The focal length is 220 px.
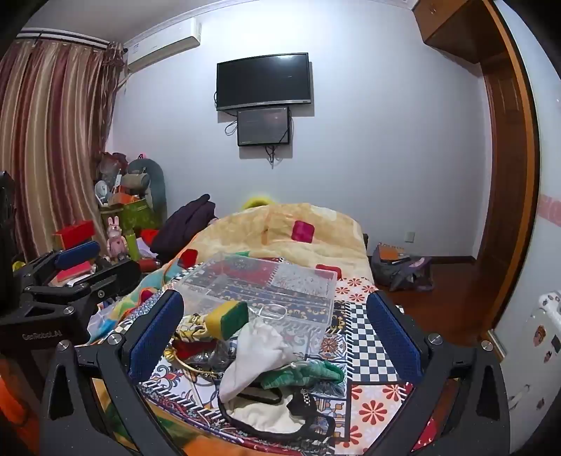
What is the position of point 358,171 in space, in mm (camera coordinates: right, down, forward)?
(638, -468, 1509)

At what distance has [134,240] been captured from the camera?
3.475 feet

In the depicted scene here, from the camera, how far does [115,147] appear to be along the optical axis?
1.765 metres

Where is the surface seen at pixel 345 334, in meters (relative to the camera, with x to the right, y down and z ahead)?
(0.126, 0.179, 0.340)

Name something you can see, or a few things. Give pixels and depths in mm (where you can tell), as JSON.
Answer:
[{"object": "patterned cloth", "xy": [372, 337]}, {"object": "yellow-green sponge", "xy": [226, 317], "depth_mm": 245}, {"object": "clear plastic box", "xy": [267, 291]}, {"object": "white cloth", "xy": [259, 358], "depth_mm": 208}, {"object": "black-rimmed cream pouch", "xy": [267, 417], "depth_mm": 180}, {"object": "floral scrunchie", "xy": [193, 328], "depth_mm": 252}]

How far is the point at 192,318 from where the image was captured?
11.60 inches

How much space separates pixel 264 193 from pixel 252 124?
547 mm

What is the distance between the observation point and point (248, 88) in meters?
1.356

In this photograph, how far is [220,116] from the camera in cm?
153.4

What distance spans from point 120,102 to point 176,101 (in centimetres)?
84.9

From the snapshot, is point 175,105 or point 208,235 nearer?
point 208,235

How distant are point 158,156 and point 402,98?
2.171 m

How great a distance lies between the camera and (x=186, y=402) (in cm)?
19.6

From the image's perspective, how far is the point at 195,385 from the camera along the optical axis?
0.228 metres

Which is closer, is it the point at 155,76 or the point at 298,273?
the point at 298,273

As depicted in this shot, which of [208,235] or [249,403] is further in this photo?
[208,235]

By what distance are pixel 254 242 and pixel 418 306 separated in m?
1.159

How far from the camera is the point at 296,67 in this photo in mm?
1244
